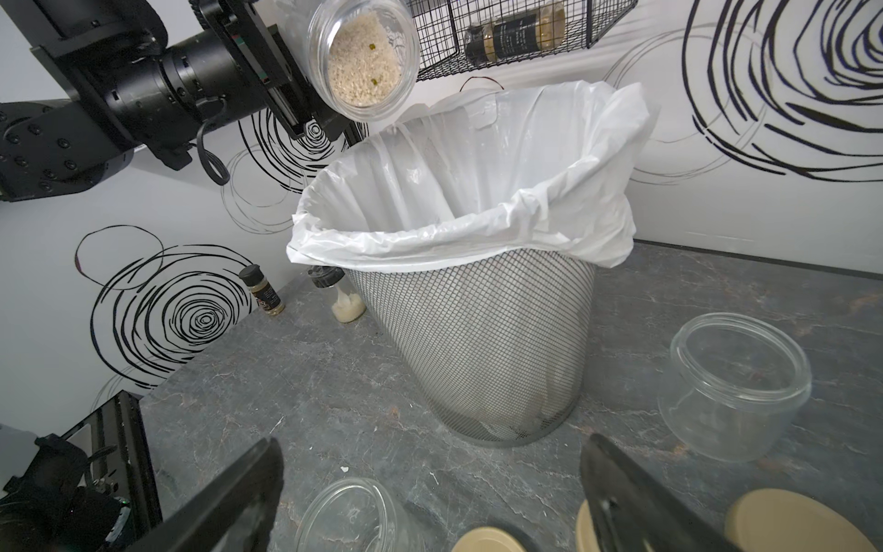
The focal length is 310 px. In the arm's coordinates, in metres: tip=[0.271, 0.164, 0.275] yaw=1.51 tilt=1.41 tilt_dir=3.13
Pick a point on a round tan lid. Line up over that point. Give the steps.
Round tan lid: pixel (777, 520)
Where the gripper would land: below the picture
Offset right in the picture ≈ 0.202 m
Offset up in the picture ≈ 0.042 m
Picture right, in the arm's axes = (cos(yaw), sin(yaw)) = (cos(1.51), sin(1.51)) = (0.061, 0.998)
Picture up, in the arm's axes = (-sin(yaw), cos(yaw)) = (-0.998, 0.061)
Move = offset right × picture right + offset up × picture up = 0.202 × (0.061, 0.998) + 0.042 × (-0.998, 0.061) = (-0.030, 0.204) m
Target = tip + move = (0.271, 0.164) + (-0.030, 0.204) = (0.241, 0.368) m
Distance to move = √((-0.030)² + 0.204²) = 0.206 m
Lined up to begin with (within 0.02 m)? 0.206 ≥ 0.02, so no
